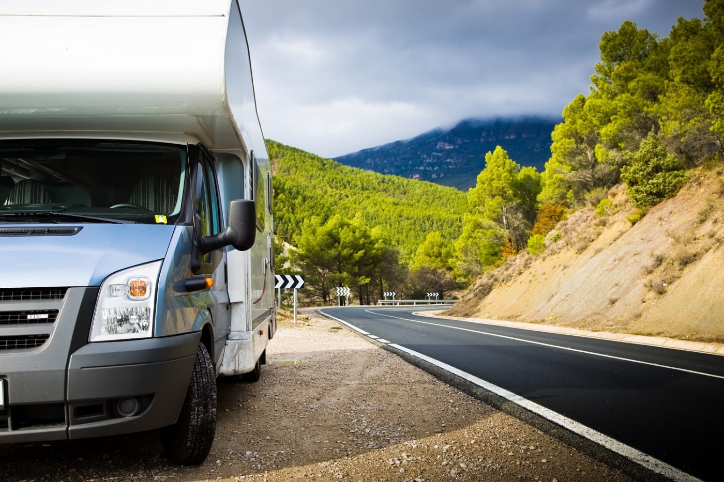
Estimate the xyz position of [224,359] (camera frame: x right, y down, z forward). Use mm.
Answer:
(-1178, 1020, 5020)

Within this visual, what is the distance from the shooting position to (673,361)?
9047 millimetres

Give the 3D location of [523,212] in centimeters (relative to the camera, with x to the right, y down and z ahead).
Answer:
(1308, -230, 4738)

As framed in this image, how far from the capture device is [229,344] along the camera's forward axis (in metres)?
5.07

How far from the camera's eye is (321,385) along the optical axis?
23.5ft

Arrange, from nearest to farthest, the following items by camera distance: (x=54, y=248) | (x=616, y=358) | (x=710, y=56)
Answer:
(x=54, y=248) → (x=616, y=358) → (x=710, y=56)

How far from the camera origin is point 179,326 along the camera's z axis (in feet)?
11.5

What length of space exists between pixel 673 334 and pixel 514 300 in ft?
48.3

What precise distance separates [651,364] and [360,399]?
192 inches

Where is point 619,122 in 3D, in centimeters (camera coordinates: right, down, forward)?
(1303, -599, 2958)

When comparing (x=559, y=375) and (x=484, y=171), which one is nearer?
(x=559, y=375)

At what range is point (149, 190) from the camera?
4203 mm

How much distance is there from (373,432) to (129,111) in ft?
10.2

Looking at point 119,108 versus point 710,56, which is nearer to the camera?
point 119,108

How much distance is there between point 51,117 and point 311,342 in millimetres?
9971

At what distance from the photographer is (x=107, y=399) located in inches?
126

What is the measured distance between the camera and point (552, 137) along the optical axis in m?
45.7

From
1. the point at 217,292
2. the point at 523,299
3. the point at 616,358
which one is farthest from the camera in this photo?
the point at 523,299

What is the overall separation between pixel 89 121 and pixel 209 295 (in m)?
1.49

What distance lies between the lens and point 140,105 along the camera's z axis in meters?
4.02

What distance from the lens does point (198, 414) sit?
12.4ft

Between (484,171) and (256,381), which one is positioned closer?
(256,381)

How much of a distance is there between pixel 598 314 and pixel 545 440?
16.1 metres
